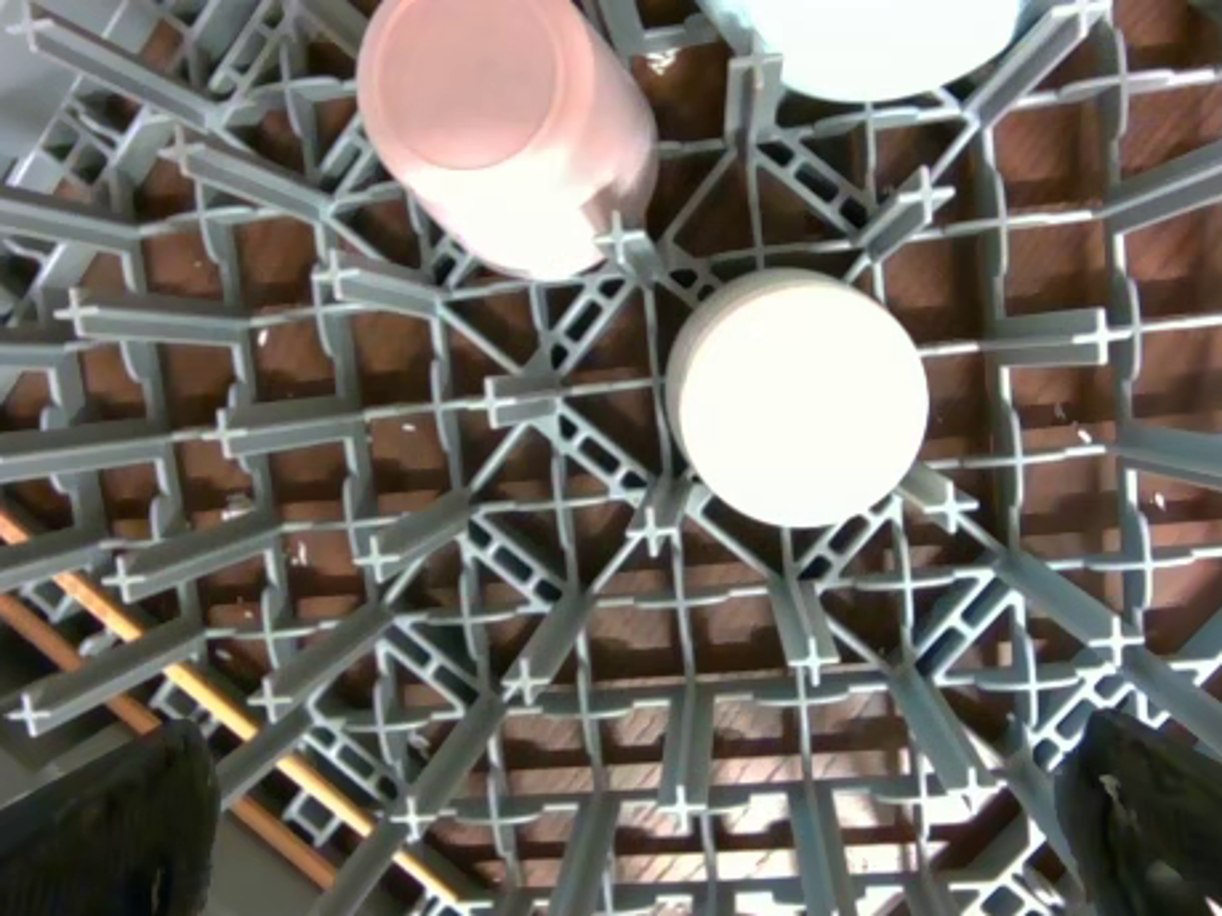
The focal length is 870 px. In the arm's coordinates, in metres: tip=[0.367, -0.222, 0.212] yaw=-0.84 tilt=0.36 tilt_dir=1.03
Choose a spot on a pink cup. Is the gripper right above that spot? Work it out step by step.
Pink cup: pixel (512, 129)
Spot straight below the gripper: (695, 526)
Error right in the picture: about -0.038 m
Error up in the picture: about 0.104 m
Picture right, in the arm's axes = (cos(yaw), sin(yaw)) = (cos(-0.84), sin(-0.84)) = (0.667, -0.745)
Picture up, in the arm's axes = (-sin(yaw), cos(yaw)) = (0.745, 0.667)
Move = error right * picture right + error up * picture up = -0.038 * (0.667, -0.745) + 0.104 * (0.745, 0.667) = (0.052, 0.098) m
New position = tip + move = (0.367, -0.222) + (0.052, 0.098) = (0.419, -0.124) m
Distance to move = sqrt(0.052^2 + 0.098^2) = 0.111 m
Lined up (within 0.02 m)? 0.111 >= 0.02, so no
